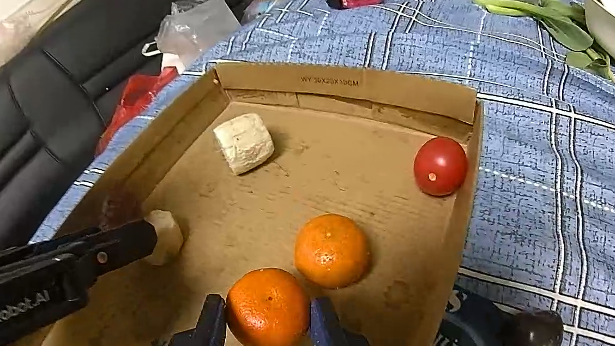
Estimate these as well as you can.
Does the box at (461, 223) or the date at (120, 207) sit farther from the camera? the date
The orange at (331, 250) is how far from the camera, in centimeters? 13.9 cm
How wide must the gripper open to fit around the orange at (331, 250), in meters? 0.035 m
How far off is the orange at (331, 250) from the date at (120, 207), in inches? 6.2 in
